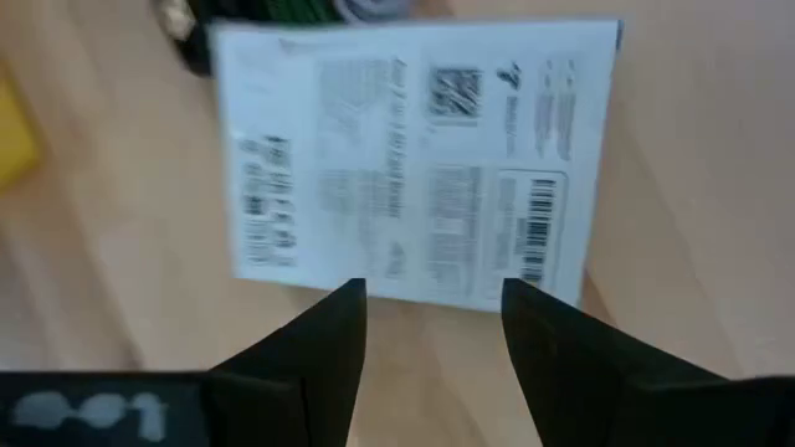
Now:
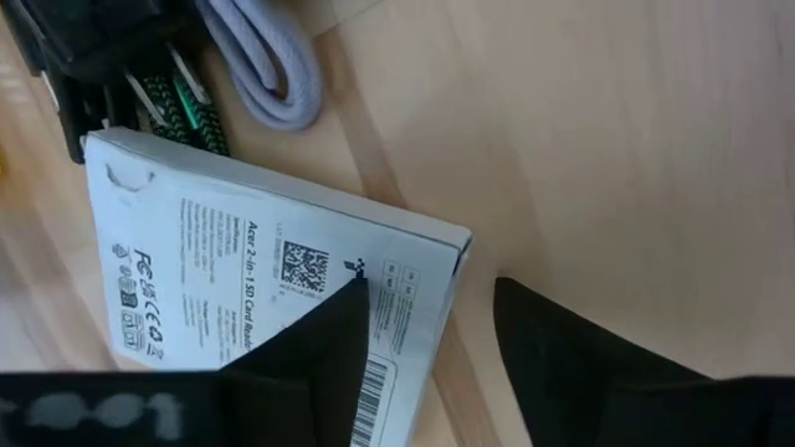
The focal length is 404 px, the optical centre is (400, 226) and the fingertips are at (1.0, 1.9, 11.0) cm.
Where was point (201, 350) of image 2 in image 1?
[337, 237]
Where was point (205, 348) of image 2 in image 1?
[342, 232]
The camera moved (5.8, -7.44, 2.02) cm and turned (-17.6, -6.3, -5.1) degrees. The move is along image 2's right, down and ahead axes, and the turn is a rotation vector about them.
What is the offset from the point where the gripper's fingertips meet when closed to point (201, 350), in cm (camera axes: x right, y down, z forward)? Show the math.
Match in image 1: (337, 237)
Lens distortion: small
With the camera's turn undone = (337, 237) rotated by (17.6, 6.3, 5.1) degrees = (385, 107)
Shift in y = 107 - 350 = -243 px
Pixels from centre = 107 - 226 = -119 px
Depth = (focal length * move down - pixels from centre * move ahead) / shift = (404 * (-7.44) - (-119) * 2.02) / (-243) = (-3005.76 - (-240.38)) / (-243) = -2765.38 / (-243) = 11.4 cm
Right of the camera = (x - centre x) * depth / focal length = (201 - 400) * 11.4 / 404 = -5.6 cm
Down from the camera = (y - centre y) * depth / focal length = (350 - 226) * 11.4 / 404 = 3.5 cm
From the fingertips = (right, down, depth) - fingertips = (-5.6, 3.5, 11.4) - (1.0, 1.9, 11.0) = (-6.6, 1.6, 0.4) cm
Between the fingers? no
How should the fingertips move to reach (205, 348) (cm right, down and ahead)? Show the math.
Match in image 1: (342, 232)
Lens distortion: small
With the camera's turn undone = (342, 232) rotated by (17.6, 6.3, 5.1) degrees = (391, 102)
Shift in y = 102 - 348 = -246 px
Pixels from centre = 102 - 226 = -124 px
Depth = (focal length * move down - pixels from centre * move ahead) / shift = (404 * (-7.44) - (-124) * 2.02) / (-246) = (-3005.76 - (-250.48)) / (-246) = -2755.28 / (-246) = 11.2 cm
Right of the camera = (x - centre x) * depth / focal length = (205 - 400) * 11.2 / 404 = -5.4 cm
Down from the camera = (y - centre y) * depth / focal length = (348 - 226) * 11.2 / 404 = 3.4 cm
From the fingertips = (right, down, depth) - fingertips = (-5.4, 3.4, 11.2) - (1.0, 1.9, 11.0) = (-6.4, 1.5, 0.2) cm
Between the fingers? no
